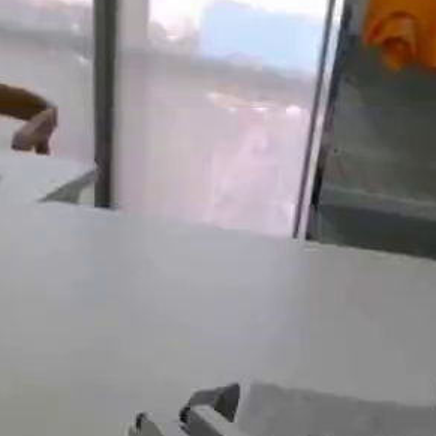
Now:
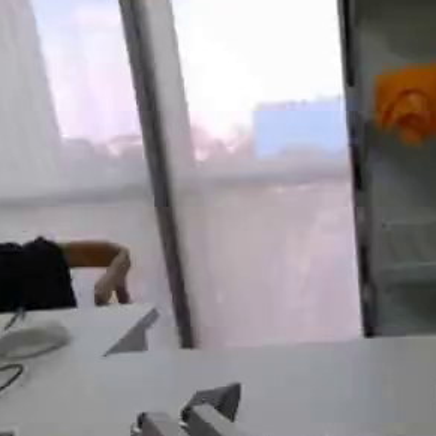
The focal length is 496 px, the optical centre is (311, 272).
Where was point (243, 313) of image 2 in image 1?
[168, 206]
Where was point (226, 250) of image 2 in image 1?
[164, 136]
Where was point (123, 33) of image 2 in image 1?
out of view
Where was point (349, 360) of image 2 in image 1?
[306, 258]
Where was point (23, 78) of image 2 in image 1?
out of view
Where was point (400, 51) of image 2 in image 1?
out of view
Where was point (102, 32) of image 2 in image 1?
out of view
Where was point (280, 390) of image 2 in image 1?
[237, 270]
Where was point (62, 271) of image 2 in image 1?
out of view
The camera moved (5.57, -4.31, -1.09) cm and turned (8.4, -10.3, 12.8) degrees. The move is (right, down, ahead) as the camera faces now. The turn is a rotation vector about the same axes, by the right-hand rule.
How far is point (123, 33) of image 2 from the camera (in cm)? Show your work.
In image 1: out of view, so can't triangulate
Depth ≈ 165.4 cm
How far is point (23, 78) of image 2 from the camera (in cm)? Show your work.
In image 1: out of view, so can't triangulate
Depth ≈ 175.6 cm
